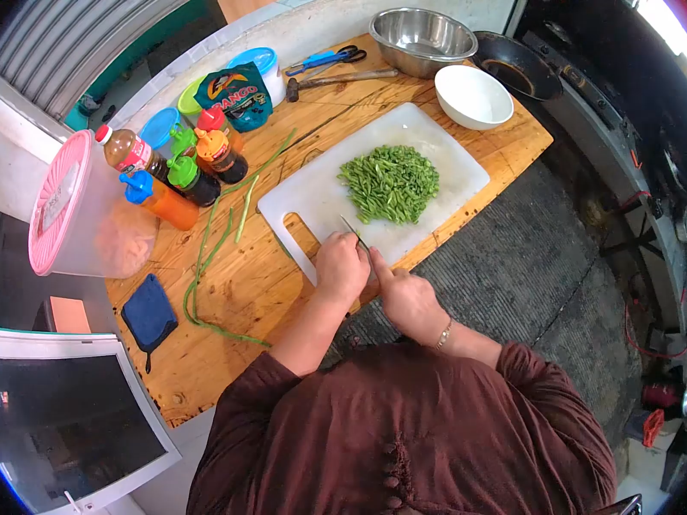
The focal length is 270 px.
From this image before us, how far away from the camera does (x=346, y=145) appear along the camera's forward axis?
0.488 metres

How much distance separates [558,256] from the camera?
3.950 feet

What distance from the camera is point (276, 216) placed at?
1.566 feet

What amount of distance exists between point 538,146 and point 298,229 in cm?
59.1

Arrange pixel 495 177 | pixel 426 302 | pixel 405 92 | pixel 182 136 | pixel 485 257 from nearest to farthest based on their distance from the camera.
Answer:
pixel 426 302
pixel 182 136
pixel 495 177
pixel 405 92
pixel 485 257

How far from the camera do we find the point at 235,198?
494 mm

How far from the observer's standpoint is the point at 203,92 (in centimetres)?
37.1

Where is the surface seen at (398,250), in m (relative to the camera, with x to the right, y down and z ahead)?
(0.094, -0.011, 0.446)

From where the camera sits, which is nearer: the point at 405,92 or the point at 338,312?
the point at 338,312

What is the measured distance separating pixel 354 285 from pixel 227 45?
58.6 cm

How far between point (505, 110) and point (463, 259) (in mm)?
926

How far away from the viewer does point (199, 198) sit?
0.482m

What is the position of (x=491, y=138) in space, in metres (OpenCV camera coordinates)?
(0.332, -0.266, 0.479)

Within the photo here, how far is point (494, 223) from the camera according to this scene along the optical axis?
1.259 metres

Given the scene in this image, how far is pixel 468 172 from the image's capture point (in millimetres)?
457

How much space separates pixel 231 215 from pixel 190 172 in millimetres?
118

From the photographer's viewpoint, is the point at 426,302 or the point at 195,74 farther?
the point at 195,74

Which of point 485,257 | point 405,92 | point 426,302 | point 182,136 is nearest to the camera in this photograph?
point 426,302

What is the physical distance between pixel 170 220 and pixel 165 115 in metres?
0.249

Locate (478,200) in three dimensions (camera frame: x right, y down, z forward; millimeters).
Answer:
(260, -110, 454)

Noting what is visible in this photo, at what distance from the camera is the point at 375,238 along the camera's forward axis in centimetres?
45.0

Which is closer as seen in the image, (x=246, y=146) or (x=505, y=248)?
(x=246, y=146)

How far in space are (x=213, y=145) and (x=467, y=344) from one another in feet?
1.699
